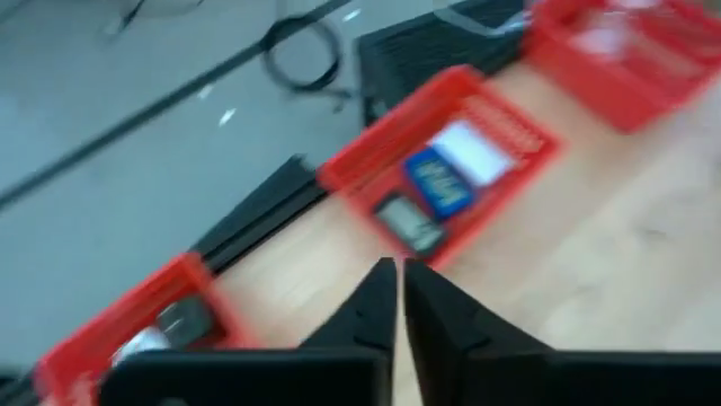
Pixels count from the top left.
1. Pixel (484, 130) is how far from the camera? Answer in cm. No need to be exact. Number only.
32
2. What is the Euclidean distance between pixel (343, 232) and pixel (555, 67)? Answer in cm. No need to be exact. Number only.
26
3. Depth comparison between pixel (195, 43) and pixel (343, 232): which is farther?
pixel (195, 43)
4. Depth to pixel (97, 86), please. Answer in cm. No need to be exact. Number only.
124
